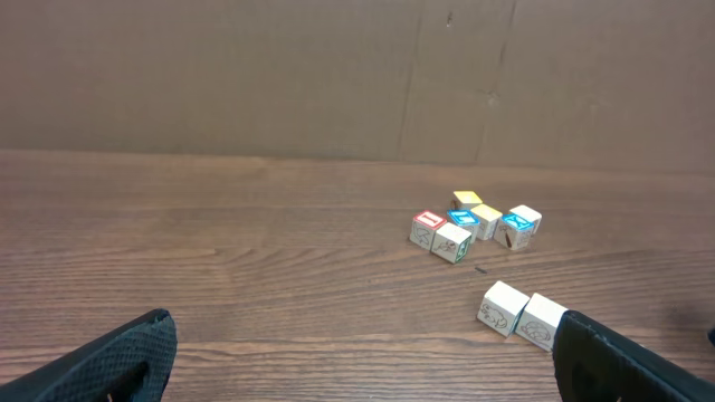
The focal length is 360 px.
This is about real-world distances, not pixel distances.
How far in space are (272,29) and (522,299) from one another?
47.7 centimetres

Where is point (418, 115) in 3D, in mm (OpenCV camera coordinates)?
(100, -144, 606)

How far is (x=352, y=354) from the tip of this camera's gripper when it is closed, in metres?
0.211

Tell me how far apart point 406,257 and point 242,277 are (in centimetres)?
17.3

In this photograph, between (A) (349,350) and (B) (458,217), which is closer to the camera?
(A) (349,350)

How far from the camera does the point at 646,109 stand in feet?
2.108

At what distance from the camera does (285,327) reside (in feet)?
0.999

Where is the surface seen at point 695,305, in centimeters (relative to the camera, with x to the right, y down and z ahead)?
(35.0, 10.8, 37.4)

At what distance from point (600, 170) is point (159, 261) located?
748 millimetres

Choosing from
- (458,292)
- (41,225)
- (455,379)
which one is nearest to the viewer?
(455,379)

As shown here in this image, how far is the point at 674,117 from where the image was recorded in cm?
65.5

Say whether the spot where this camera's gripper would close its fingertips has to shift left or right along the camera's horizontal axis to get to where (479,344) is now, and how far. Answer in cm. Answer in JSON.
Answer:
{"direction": "right", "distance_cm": 10.4}

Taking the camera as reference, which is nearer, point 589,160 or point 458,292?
point 458,292

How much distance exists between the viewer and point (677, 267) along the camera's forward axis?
1.409 feet

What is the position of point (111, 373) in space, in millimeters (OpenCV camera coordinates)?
(-46, 32, 67)

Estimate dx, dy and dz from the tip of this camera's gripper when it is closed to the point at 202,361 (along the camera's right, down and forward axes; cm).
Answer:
(-11.6, 8.6, 17.5)

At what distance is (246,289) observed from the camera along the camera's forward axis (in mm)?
339

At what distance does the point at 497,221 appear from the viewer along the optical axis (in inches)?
17.31

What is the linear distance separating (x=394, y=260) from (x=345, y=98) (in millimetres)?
300

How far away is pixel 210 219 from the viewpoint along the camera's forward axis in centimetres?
43.3

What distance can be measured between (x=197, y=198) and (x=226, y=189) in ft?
0.136

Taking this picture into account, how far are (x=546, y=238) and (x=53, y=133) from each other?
0.742 m

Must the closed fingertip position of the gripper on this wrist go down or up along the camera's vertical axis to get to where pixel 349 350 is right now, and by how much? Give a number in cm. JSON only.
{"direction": "down", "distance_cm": 8.6}

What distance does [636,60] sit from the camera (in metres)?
0.598

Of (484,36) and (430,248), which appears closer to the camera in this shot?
(430,248)

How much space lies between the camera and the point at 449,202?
0.524m

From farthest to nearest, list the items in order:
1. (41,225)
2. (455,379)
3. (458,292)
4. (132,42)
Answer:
(132,42) > (41,225) > (458,292) > (455,379)
